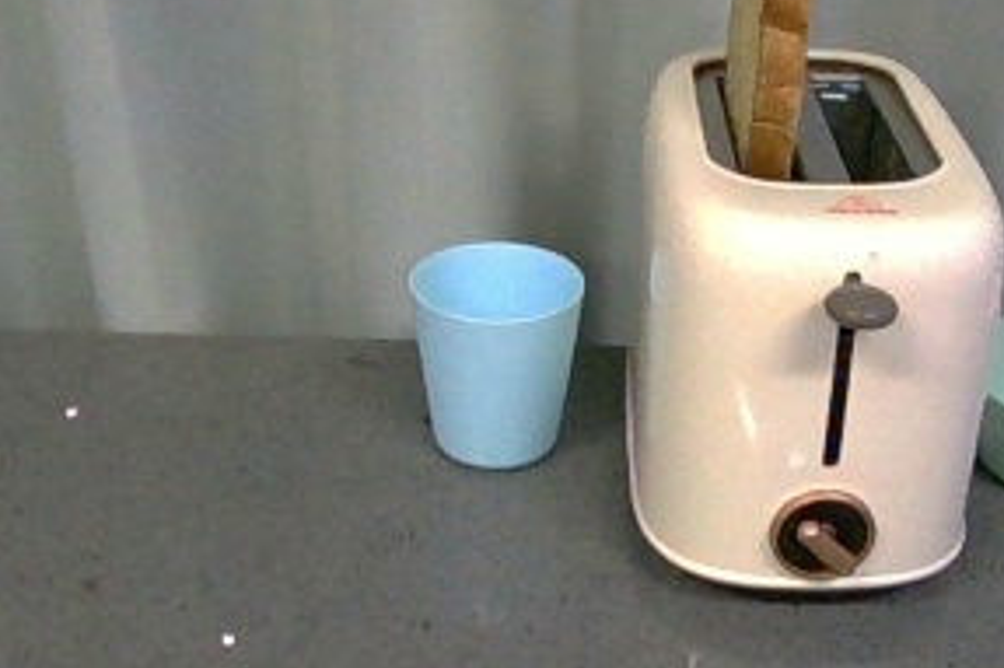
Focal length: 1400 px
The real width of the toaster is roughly 13 centimetres.
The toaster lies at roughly 48 centimetres from the camera.
